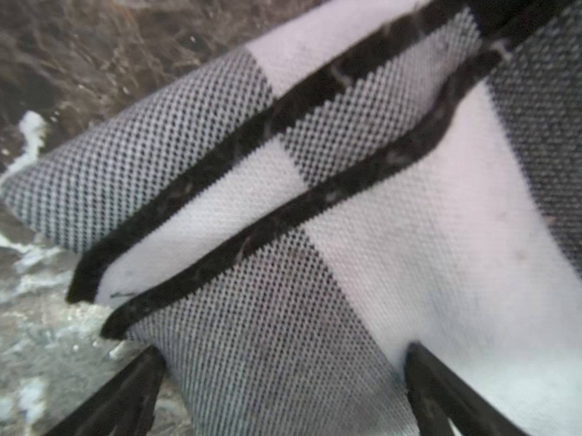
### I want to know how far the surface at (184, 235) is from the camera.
About 0.072 metres from the camera.

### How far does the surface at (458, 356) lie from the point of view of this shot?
Approximately 0.094 metres.

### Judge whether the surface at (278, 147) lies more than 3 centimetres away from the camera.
yep

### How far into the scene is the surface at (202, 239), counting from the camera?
Roughly 0.073 metres from the viewpoint.

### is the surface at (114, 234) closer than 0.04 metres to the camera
nope

